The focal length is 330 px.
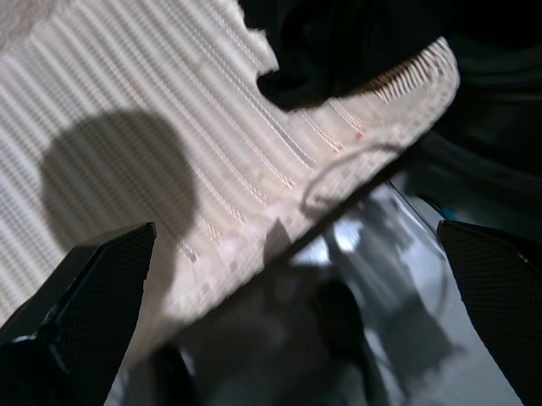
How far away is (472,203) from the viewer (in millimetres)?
257

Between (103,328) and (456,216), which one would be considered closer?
(103,328)

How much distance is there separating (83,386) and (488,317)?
9.9 cm

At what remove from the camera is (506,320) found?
0.080m

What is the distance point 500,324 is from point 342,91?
225 millimetres

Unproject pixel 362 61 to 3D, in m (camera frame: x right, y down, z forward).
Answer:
(0.071, -0.109, 0.254)

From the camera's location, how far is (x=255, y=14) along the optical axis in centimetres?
26.5

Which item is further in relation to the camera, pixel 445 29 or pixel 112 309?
pixel 445 29

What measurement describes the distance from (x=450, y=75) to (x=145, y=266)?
22.9cm

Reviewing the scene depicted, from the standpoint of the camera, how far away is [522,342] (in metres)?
0.075

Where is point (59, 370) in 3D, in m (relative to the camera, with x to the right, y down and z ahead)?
(-0.042, 0.033, 0.065)

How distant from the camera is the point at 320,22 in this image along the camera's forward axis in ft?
0.750

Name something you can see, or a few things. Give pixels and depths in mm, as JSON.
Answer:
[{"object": "black garment", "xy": [339, 42], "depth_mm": 239}]

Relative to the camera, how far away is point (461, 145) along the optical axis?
236 mm

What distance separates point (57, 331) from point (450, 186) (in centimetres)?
28.3

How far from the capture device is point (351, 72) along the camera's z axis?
0.258m

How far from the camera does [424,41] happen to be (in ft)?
0.773
